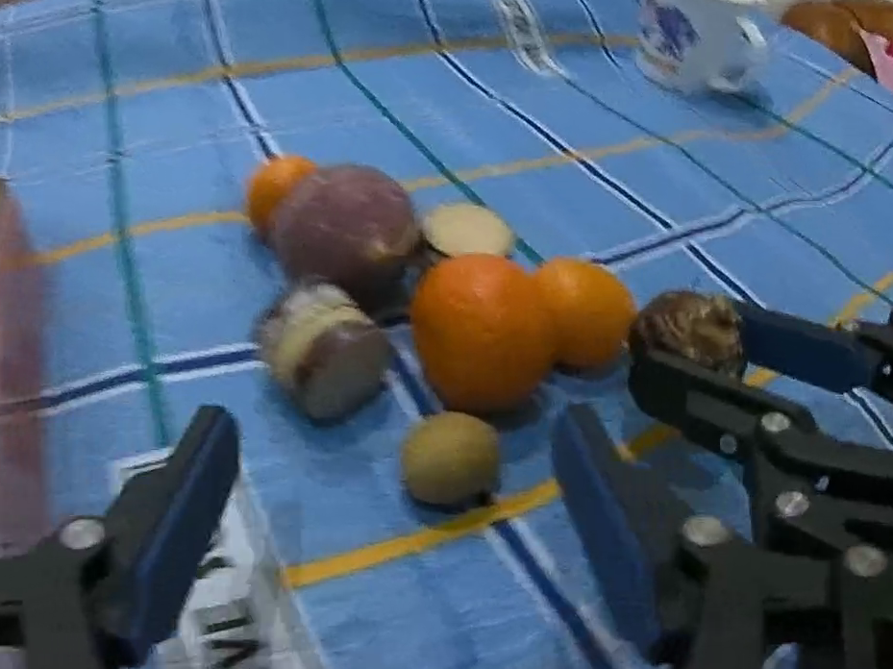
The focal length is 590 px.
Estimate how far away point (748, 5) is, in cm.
36.3
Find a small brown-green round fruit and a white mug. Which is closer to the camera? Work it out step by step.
Small brown-green round fruit: at (447, 451), depth ≈ 14.6 cm
White mug: at (703, 39), depth ≈ 38.7 cm
Compare the depths: 14.6 < 38.7
Answer: small brown-green round fruit
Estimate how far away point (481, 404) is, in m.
0.17
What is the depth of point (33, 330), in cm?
17.5
